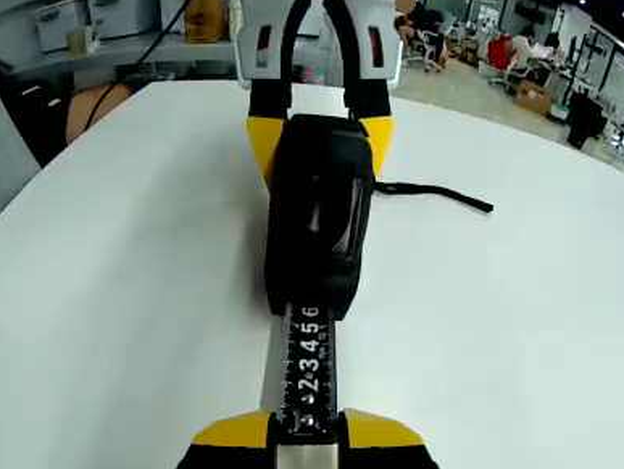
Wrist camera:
Operator: Could you estimate how far the spot at (x=142, y=99) is from the camera (cm)?
Robot: 40.3 cm
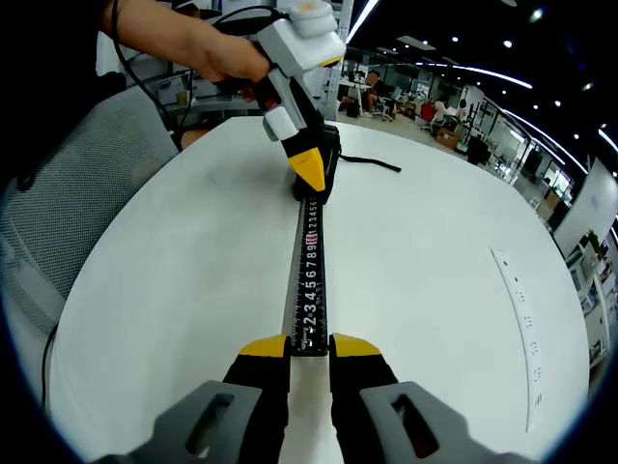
Operator: Could you estimate how far the spot at (x=286, y=118) is from the camera (cm)?
Robot: 15.7 cm
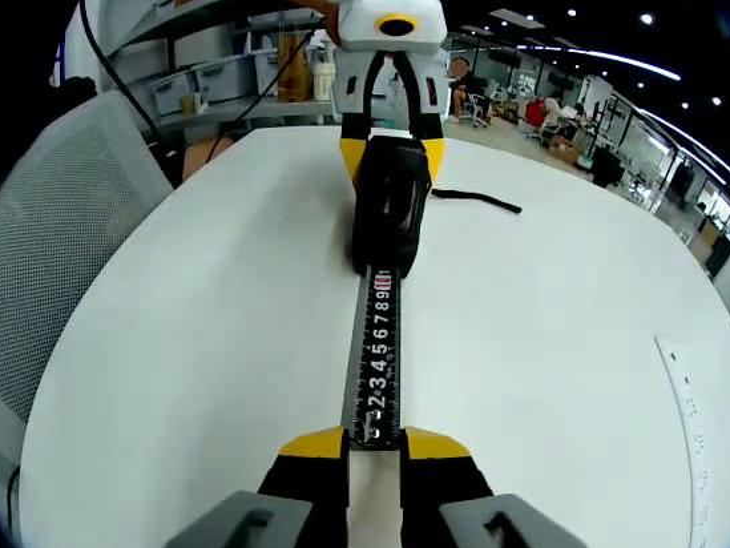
Operator: Could you estimate how far the spot at (x=192, y=200) is from the camera (cm)?
Robot: 27.8 cm
